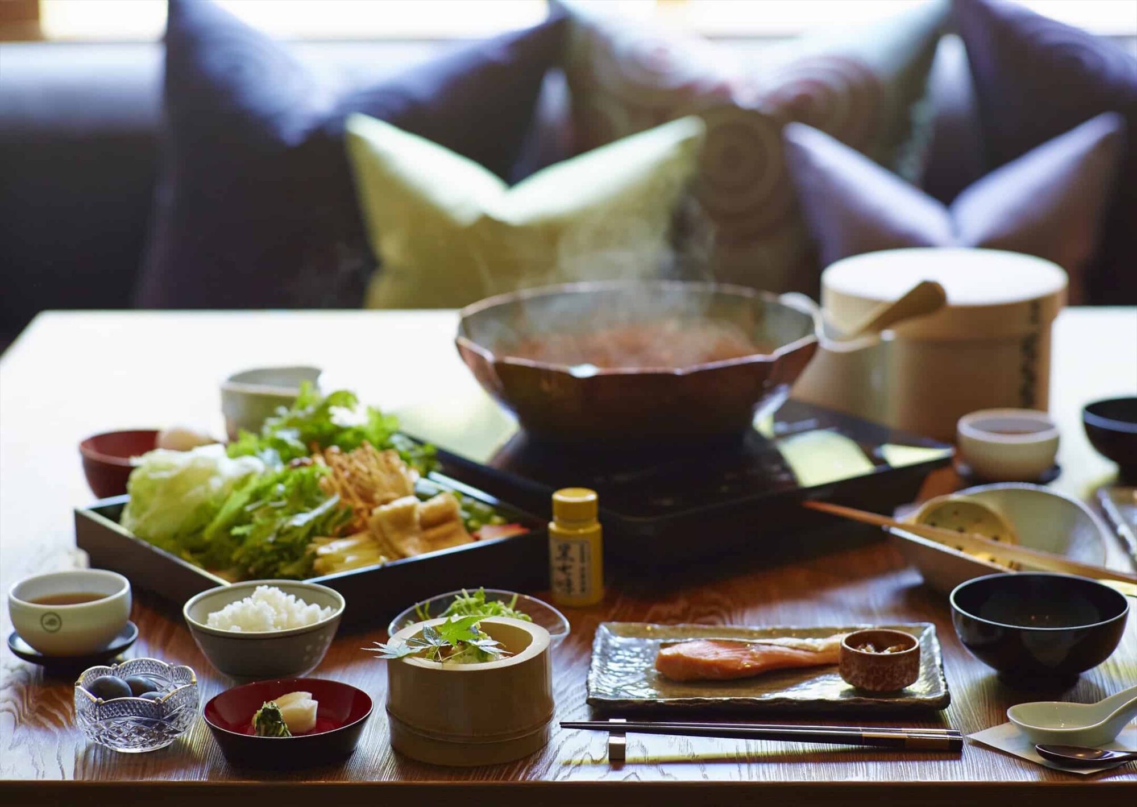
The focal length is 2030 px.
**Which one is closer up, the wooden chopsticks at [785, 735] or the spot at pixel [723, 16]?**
It looks like the wooden chopsticks at [785, 735] is nearer.

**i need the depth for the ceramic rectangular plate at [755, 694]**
The ceramic rectangular plate at [755, 694] sits about 129.6 centimeters away.

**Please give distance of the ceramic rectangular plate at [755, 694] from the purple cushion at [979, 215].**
It comes to 131.0 centimeters.

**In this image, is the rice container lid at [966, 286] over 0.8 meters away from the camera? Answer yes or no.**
yes

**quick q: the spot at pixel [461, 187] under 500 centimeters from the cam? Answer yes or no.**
yes

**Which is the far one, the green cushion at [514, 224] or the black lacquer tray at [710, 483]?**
The green cushion is deeper.

